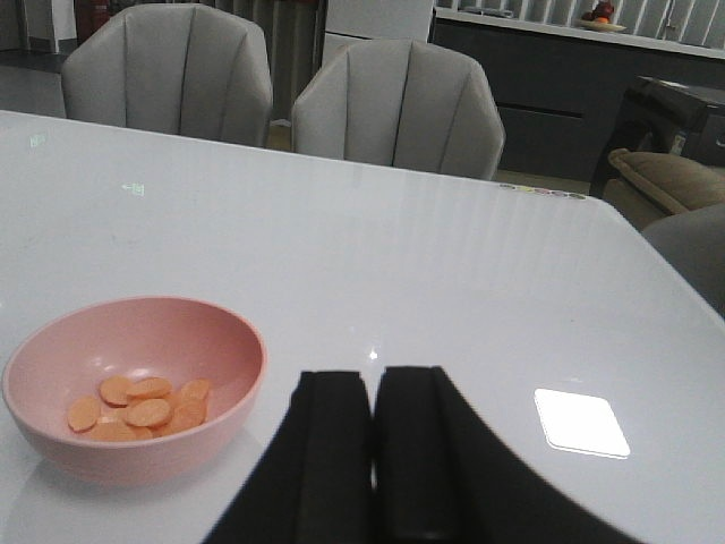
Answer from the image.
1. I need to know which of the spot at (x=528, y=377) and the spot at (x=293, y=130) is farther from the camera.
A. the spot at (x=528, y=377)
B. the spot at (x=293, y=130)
B
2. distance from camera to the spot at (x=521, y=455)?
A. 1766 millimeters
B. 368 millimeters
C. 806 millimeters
B
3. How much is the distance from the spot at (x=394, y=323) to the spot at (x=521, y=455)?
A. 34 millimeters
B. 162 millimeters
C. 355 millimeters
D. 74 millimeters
B
